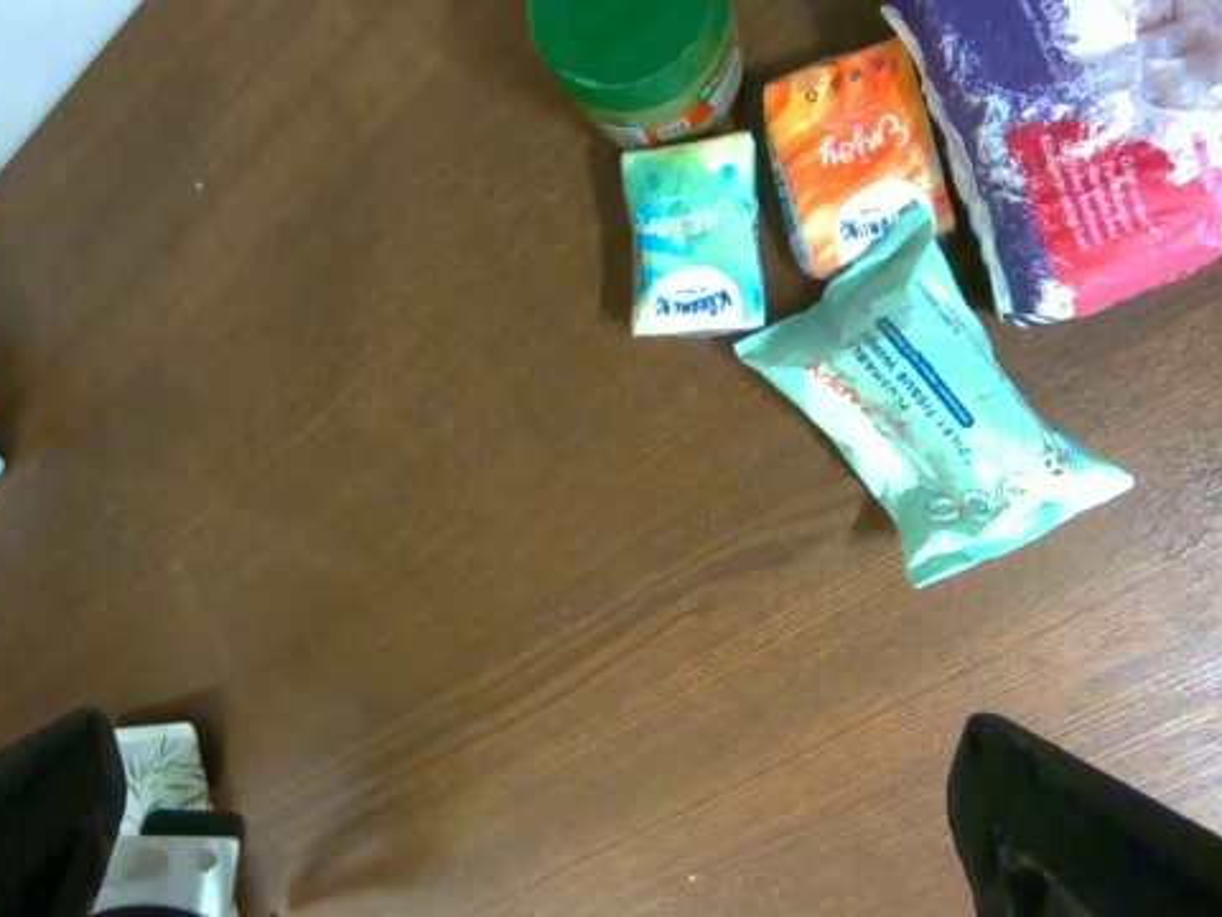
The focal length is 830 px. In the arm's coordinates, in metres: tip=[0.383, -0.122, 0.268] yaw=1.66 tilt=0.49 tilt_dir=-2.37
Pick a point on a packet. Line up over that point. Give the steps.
Packet: pixel (978, 480)
Going straight down, the gripper lands at: (735, 506)
Gap right in the image ≈ 0.087 m
Gap up in the image ≈ 0.016 m
Image right, in the arm's axes = (cos(yaw), sin(yaw)) = (cos(1.66), sin(1.66)) = (-0.089, 0.996)
Image up, in the arm's axes = (-sin(yaw), cos(yaw)) = (-0.996, -0.089)
Move = gap right × image right + gap up × image up = 0.087 × (-0.089, 0.996) + 0.016 × (-0.996, -0.089) = (-0.024, 0.085) m
Target = tip + move = (0.383, -0.122) + (-0.024, 0.085) = (0.359, -0.037) m
Distance to move = √((-0.024)² + 0.085²) = 0.088 m
Lined up already (within 0.02 m)? 0.088 ≥ 0.02, so no
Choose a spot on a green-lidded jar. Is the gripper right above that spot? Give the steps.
Green-lidded jar: pixel (645, 59)
Going straight down, the gripper lands at: (735, 506)
Gap right in the image ≈ -0.024 m
Gap up in the image ≈ 0.155 m
Image right, in the arm's axes = (cos(yaw), sin(yaw)) = (cos(1.66), sin(1.66)) = (-0.089, 0.996)
Image up, in the arm's axes = (-sin(yaw), cos(yaw)) = (-0.996, -0.089)
Move = gap right × image right + gap up × image up = -0.024 × (-0.089, 0.996) + 0.155 × (-0.996, -0.089) = (-0.152, -0.038) m
Target = tip + move = (0.383, -0.122) + (-0.152, -0.038) = (0.231, -0.160) m
Distance to move = √((-0.152)² + (-0.038)²) = 0.157 m
Lined up (within 0.02 m)? 0.157 ≥ 0.02, so no
